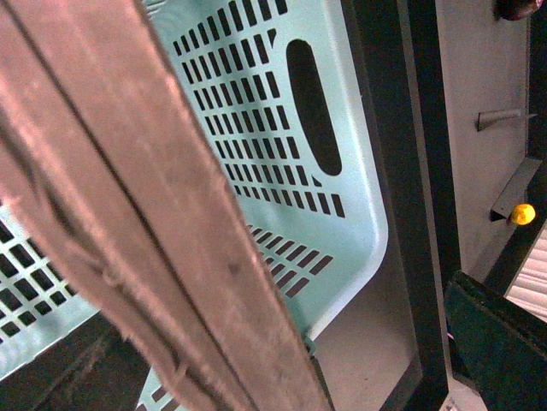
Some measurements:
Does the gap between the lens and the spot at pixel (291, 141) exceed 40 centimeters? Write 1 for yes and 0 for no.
0
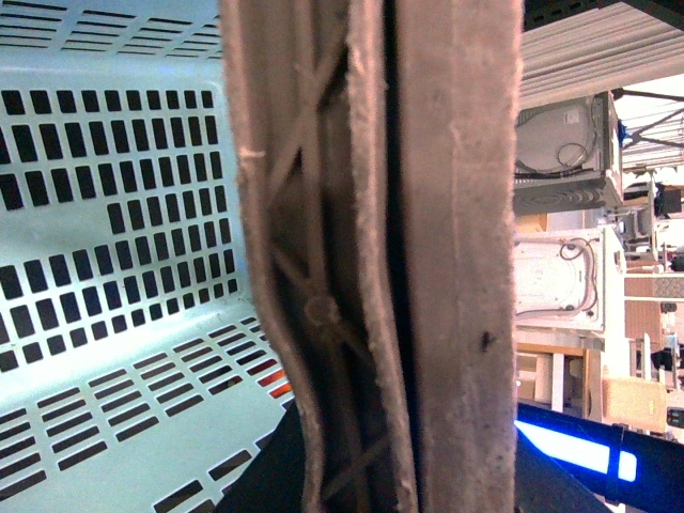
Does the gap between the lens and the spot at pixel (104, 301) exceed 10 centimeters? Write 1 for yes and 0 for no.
1
